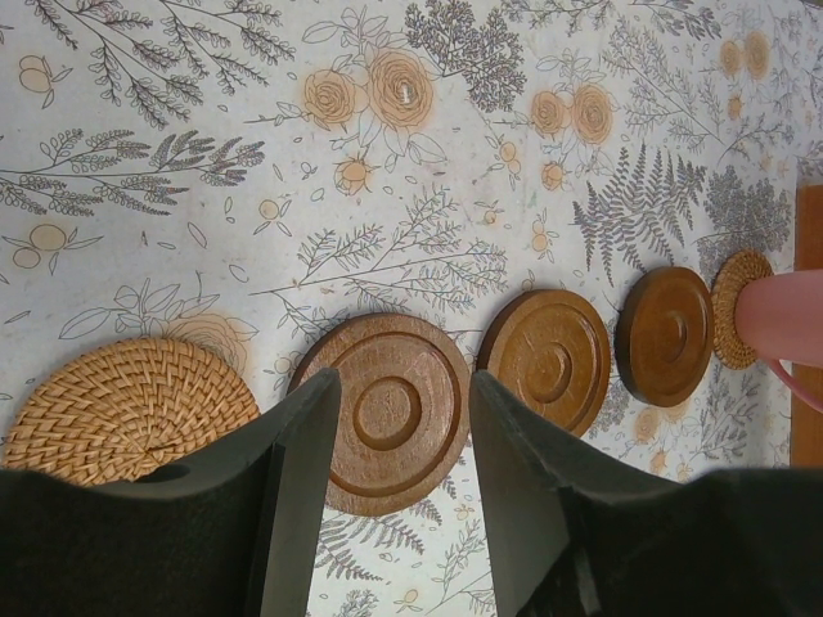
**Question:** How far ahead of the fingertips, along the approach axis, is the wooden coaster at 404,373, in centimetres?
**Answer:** 7 cm

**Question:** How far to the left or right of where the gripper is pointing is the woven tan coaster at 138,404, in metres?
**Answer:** Left: 0.11 m

